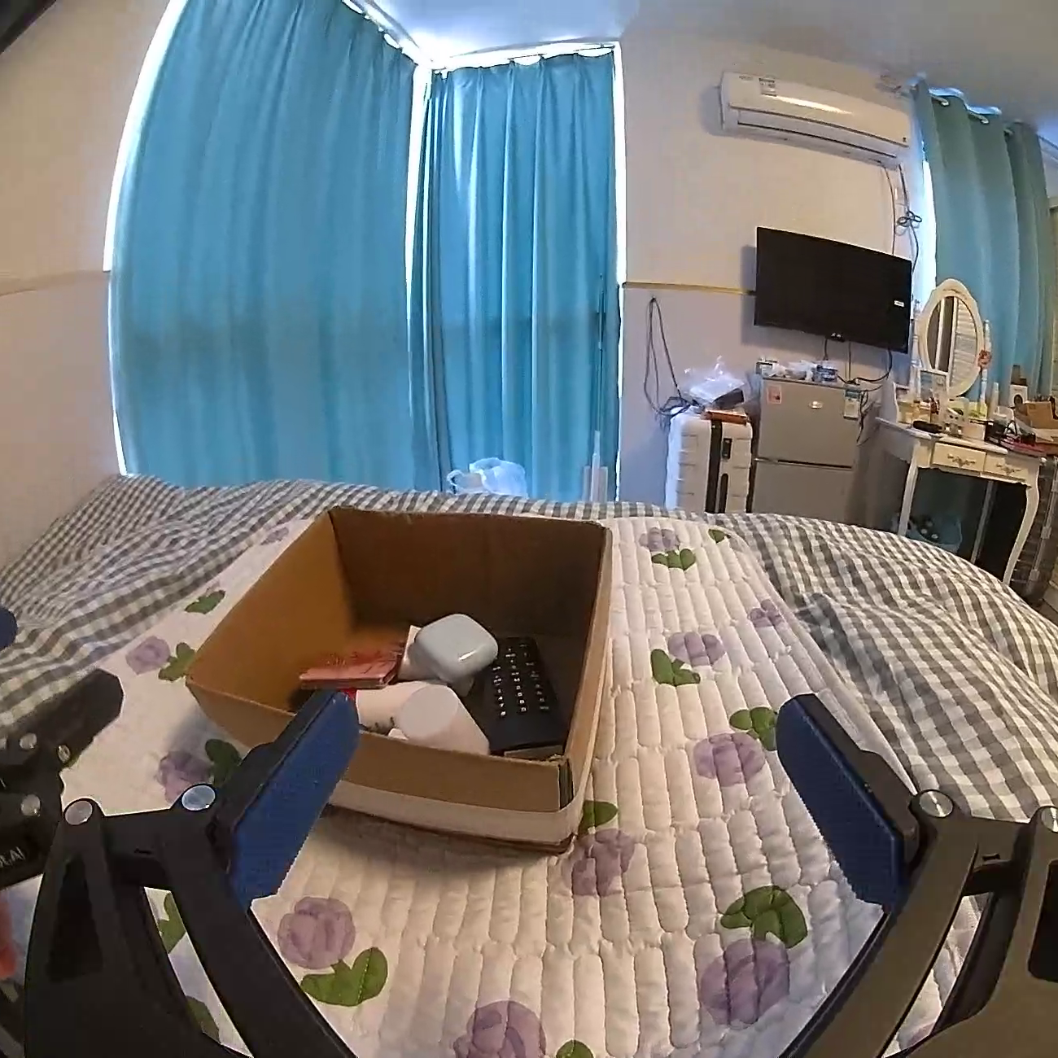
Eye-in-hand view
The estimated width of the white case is 6 centimetres.
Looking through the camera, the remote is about 30 centimetres away.
